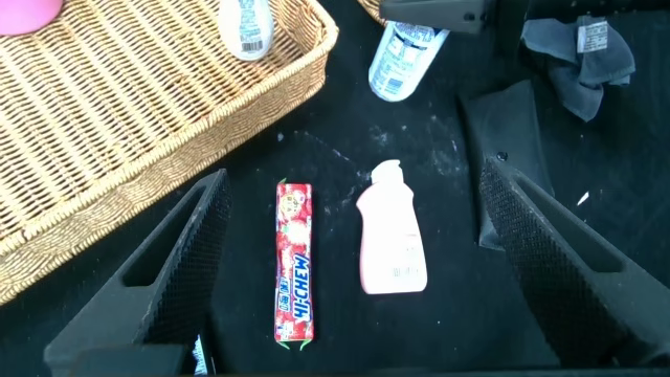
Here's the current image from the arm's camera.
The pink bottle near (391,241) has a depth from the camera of 11 in.
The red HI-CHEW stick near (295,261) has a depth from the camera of 11 in.
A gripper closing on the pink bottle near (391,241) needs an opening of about 2 in.
